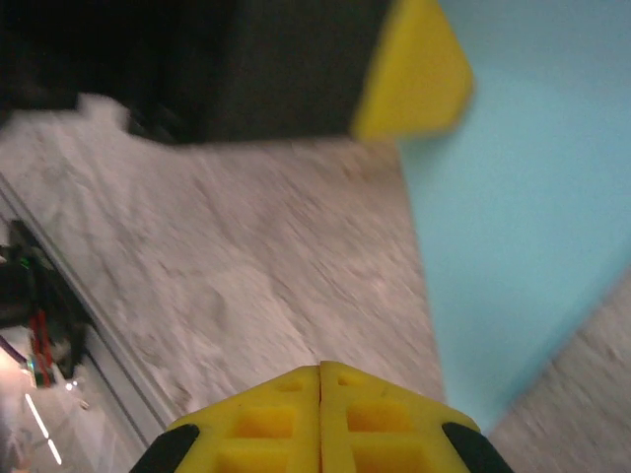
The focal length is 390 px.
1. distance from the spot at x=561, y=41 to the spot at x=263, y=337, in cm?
It comes to 14.8 cm.
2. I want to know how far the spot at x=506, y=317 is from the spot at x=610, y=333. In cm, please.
Around 2.3 cm.
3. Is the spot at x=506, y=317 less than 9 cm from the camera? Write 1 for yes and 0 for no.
0
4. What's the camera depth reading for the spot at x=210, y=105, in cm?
Somewhere near 8.5 cm.
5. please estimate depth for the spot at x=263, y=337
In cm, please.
I'd say 17.3 cm.
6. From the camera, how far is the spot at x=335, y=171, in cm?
Somewhere near 14.1 cm.
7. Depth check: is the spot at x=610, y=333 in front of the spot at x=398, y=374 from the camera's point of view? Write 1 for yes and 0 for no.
1
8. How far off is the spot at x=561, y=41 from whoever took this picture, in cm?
Around 9.4 cm.
